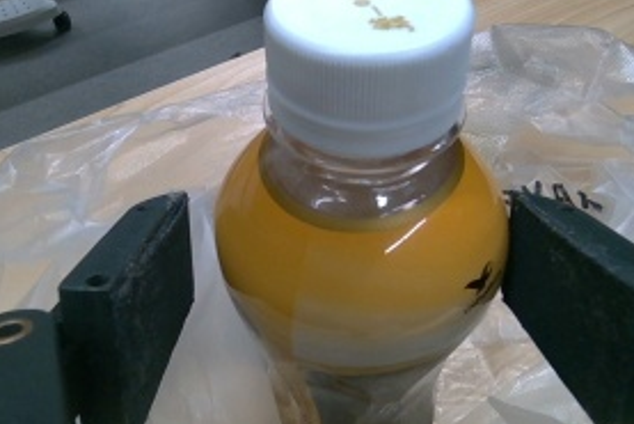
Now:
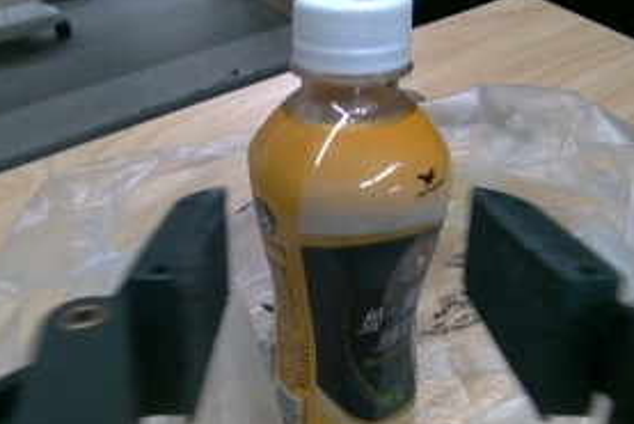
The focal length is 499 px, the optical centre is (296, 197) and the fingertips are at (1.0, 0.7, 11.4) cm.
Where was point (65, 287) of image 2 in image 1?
[39, 260]
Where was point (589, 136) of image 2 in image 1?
[616, 77]
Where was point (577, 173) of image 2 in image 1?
[603, 121]
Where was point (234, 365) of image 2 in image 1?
[225, 338]
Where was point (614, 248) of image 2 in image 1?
out of view
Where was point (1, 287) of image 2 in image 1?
out of view
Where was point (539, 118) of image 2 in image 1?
[559, 59]
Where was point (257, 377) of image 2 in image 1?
[252, 357]
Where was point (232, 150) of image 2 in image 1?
[222, 107]
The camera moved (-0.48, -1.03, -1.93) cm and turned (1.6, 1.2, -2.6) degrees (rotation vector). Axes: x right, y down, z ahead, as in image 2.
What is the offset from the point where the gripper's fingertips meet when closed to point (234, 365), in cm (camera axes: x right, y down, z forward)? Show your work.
In image 1: (225, 338)
Lens distortion: small
With the camera's turn undone = (225, 338) rotated by (-1.6, -1.2, 2.6) degrees = (207, 350)
Disparity in x = 207 - 234 = -27 px
Pixels from centre = 207 - 296 = -89 px
Depth = (focal length * move right - pixels from centre * move ahead) / disparity = (499 * (-0.48) - (-89) * (-1.93)) / (-27) = (-239.52 - 171.77) / (-27) = -411.29 / (-27) = 15.2 cm
Right of the camera = (x - centre x) * depth / focal length = (234 - 296) * 15.2 / 499 = -1.9 cm
Down from the camera = (y - centre y) * depth / focal length = (365 - 197) * 15.2 / 499 = 5.1 cm
From the fingertips = (right, down, depth) - fingertips = (-1.9, 5.1, 15.2) - (1.0, 0.7, 11.4) = (-2.9, 4.4, 3.8) cm
Between the fingers? no
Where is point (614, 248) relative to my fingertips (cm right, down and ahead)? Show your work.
In image 1: out of view, so can't triangulate
Depth ≈ 22.5 cm
Right of the camera ≈ 14.5 cm
Down from the camera ≈ 2.3 cm
From the fingertips = (right, down, depth) - fingertips = (14.5, 2.3, 22.5) - (1.0, 0.7, 11.4) = (13.5, 1.6, 11.1) cm
Between the fingers? no
